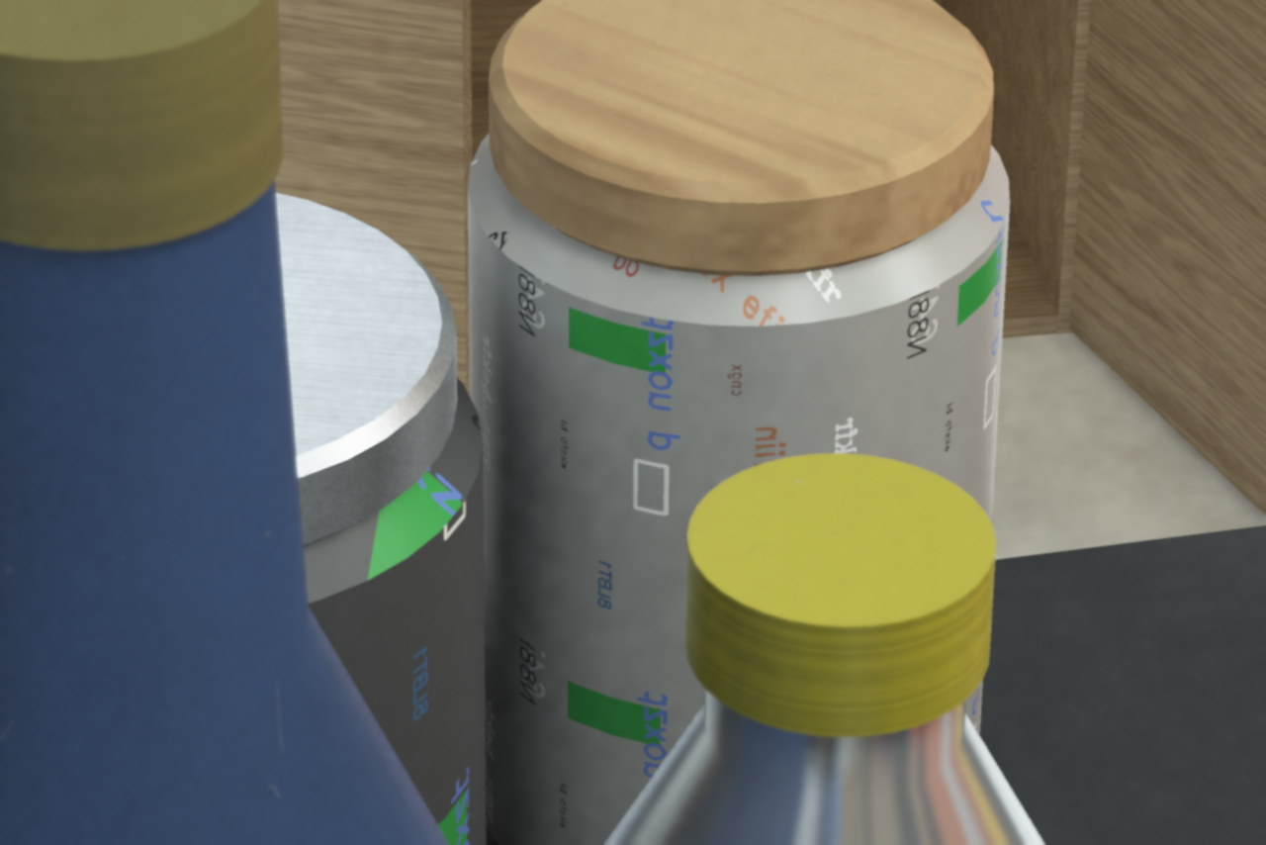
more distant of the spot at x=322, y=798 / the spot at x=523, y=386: The spot at x=523, y=386
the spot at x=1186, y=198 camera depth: 2.513m
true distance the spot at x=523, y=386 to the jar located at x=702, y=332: 0.035m
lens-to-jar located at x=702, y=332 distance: 0.724m
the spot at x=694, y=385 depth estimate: 0.729m
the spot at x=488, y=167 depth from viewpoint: 0.753m
